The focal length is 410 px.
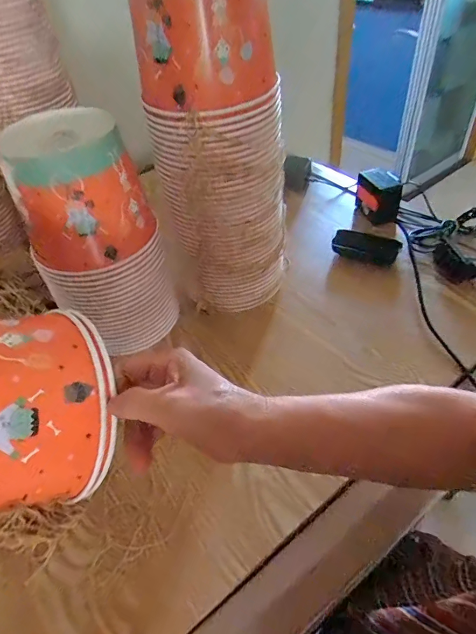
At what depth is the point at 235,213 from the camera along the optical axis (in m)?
0.505

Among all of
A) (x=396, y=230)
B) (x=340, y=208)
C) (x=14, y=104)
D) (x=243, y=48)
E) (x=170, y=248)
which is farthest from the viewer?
(x=340, y=208)

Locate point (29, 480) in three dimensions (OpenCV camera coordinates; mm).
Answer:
(-143, 112, 279)

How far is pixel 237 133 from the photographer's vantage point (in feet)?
1.429

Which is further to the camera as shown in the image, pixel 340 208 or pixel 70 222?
pixel 340 208

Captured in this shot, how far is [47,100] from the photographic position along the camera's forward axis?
2.105 ft

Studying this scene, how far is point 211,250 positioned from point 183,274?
5.7 centimetres

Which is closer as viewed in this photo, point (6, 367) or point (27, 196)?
point (6, 367)

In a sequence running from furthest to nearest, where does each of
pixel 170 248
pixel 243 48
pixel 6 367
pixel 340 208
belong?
pixel 340 208 > pixel 170 248 > pixel 243 48 > pixel 6 367

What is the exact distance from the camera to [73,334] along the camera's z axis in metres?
0.318

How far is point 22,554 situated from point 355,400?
0.359 m

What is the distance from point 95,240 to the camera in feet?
1.514

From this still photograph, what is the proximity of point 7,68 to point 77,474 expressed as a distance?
0.604 m

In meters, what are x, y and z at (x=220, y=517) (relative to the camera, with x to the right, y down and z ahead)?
(-0.018, 0.204, 0.416)

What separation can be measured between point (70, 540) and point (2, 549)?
66mm

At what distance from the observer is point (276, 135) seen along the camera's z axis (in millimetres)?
485

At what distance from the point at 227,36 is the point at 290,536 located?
0.488 metres

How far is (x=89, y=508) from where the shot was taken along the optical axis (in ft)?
1.401

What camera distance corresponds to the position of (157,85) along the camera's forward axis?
1.380 feet

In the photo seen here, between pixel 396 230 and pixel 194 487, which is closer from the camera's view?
pixel 194 487

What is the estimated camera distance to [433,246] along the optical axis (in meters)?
0.672

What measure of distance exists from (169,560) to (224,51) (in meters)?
0.494

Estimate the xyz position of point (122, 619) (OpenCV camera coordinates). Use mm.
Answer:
(-105, 276, 371)
